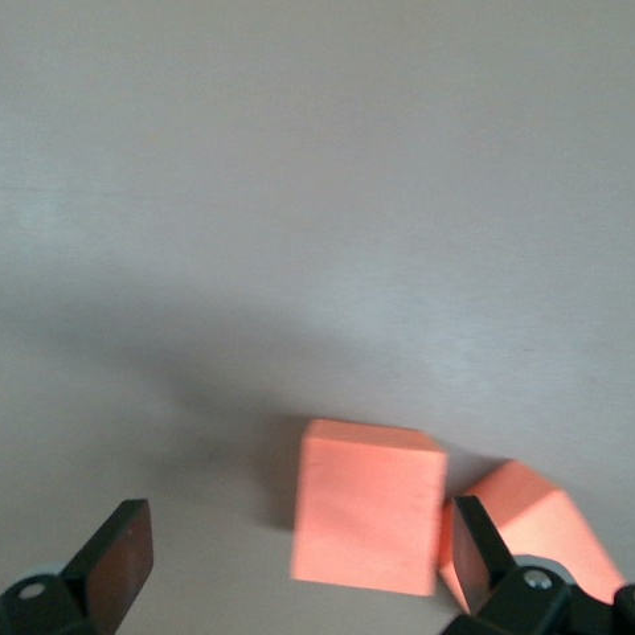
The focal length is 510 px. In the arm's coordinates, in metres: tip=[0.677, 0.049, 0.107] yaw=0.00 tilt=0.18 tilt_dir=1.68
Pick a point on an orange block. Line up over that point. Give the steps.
Orange block: pixel (367, 504)
Where the gripper would land: (313, 464)
Offset right in the image ≈ 0.023 m
Offset up in the image ≈ -0.017 m
Image right, in the arm's axes = (cos(yaw), sin(yaw)) = (cos(0.00), sin(0.00)) = (1.000, 0.000)
Image up, in the arm's axes = (-sin(yaw), cos(yaw)) = (0.000, 1.000)
Move = offset right × image right + offset up × image up = 0.023 × (1.000, 0.000) + (-0.017) × (0.000, 1.000) = (0.023, -0.017) m
Target = tip + move = (0.677, 0.049) + (0.023, -0.017) = (0.700, 0.032) m
Distance to move = √(0.023² + (-0.017)²) = 0.029 m
Lined up to begin with (within 0.02 m)? 0.029 ≥ 0.02, so no
